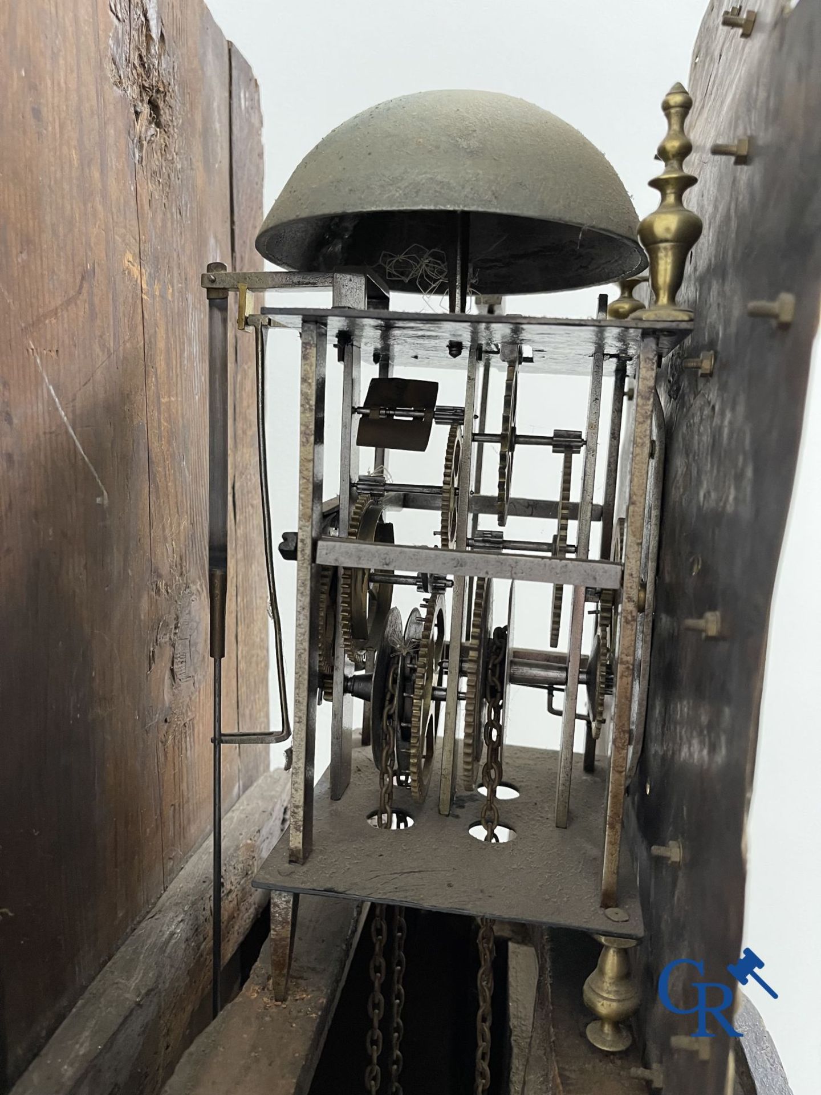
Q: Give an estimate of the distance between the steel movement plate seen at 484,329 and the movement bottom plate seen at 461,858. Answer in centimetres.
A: Around 21.8 cm.
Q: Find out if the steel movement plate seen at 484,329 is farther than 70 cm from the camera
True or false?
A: False.
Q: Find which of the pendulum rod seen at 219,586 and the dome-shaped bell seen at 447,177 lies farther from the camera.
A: The pendulum rod.
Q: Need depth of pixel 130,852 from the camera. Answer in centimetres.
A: Around 56.8 cm.
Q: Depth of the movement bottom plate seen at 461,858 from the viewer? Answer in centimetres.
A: Around 52.2 cm.
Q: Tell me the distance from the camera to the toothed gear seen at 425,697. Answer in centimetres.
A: Around 52.8 cm.
